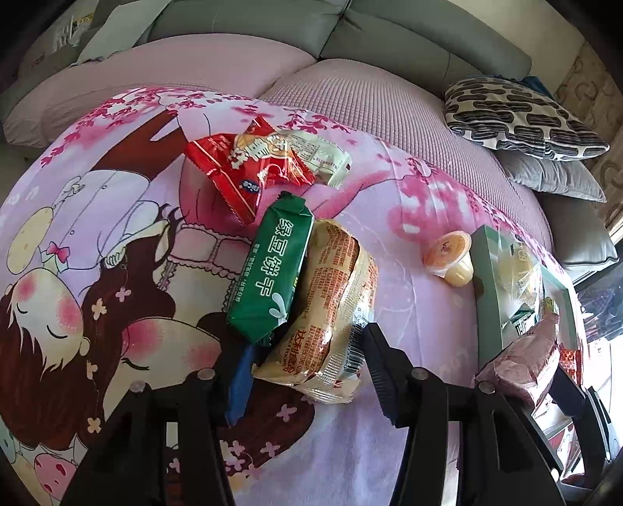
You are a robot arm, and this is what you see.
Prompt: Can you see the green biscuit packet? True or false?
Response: True.

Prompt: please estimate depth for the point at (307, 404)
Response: 11.9 cm.

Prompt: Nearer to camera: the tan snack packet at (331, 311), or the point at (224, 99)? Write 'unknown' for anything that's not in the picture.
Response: Should be the tan snack packet at (331, 311).

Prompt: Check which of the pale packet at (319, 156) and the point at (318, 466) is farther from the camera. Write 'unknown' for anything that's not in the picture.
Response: The pale packet at (319, 156), it's more distant.

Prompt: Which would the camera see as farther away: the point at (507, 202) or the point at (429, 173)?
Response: I think the point at (507, 202).

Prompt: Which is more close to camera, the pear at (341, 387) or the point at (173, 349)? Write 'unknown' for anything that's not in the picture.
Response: unknown

